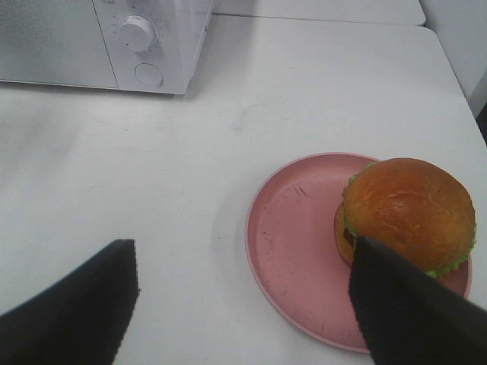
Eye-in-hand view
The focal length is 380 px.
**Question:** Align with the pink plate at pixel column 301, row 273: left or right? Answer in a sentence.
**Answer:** For the pink plate at pixel column 301, row 273, it's right.

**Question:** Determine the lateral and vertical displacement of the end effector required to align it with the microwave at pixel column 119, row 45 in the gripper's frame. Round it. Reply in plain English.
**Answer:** 0.15 m to the left and 0.04 m up to line up with the microwave at pixel column 119, row 45.

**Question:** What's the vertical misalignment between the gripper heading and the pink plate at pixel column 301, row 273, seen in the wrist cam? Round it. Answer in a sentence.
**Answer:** Moving 0.16 m down aligns it.

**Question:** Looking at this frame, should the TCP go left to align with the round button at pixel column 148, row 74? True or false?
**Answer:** True

